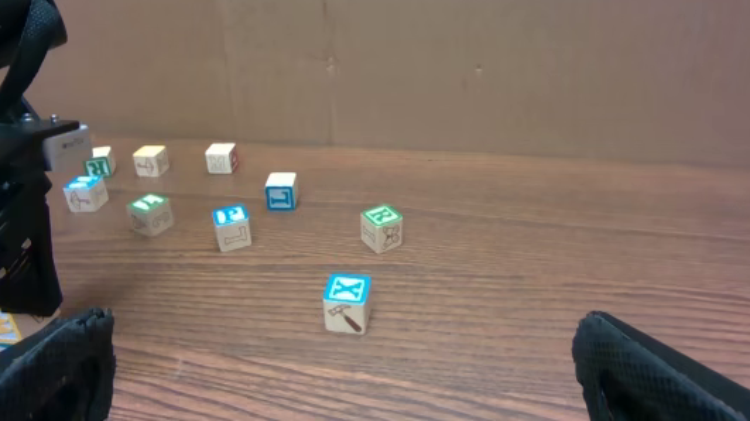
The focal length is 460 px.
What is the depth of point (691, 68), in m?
0.522
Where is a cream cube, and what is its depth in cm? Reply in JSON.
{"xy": [85, 190], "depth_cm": 49.1}
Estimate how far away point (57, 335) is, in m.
0.076
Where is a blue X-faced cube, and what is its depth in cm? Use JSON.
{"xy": [283, 180], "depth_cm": 49.3}
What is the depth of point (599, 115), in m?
0.565
